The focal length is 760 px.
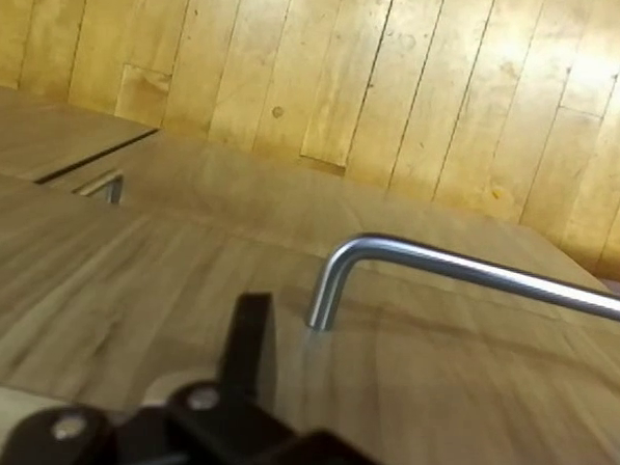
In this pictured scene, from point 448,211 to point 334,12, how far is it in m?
0.272

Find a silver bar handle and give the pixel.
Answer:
(495,278)

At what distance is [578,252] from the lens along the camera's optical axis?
3.157 feet

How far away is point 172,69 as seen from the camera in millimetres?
920

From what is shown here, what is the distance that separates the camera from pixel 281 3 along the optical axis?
35.47 inches

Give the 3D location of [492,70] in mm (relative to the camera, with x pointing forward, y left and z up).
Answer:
(914, -222, 197)

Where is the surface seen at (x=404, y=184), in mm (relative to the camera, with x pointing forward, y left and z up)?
(946, -119, 60)

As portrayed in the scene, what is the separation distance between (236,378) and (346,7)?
83.3 centimetres

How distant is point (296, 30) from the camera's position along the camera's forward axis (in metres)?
0.908

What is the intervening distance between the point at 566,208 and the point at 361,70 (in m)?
0.312

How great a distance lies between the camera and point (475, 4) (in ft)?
2.944

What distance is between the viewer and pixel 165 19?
0.907 metres

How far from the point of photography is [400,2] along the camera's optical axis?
898 millimetres

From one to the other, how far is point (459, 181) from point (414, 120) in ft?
0.311

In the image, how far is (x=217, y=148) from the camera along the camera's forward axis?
879mm
